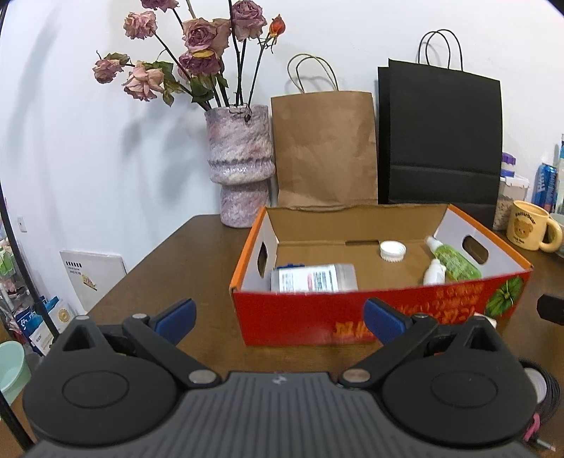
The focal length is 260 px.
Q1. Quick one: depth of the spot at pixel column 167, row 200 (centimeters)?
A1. That's 64.9 cm.

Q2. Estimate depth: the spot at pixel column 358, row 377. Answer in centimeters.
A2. The camera is 5.7 cm from the spot at pixel column 358, row 377.

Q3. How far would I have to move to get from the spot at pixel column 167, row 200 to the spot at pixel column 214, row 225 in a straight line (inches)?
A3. I get 8.0 in.

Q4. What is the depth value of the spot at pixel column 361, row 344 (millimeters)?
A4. It's about 229 mm away.

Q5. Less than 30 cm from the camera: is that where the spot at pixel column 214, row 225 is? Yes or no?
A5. No.

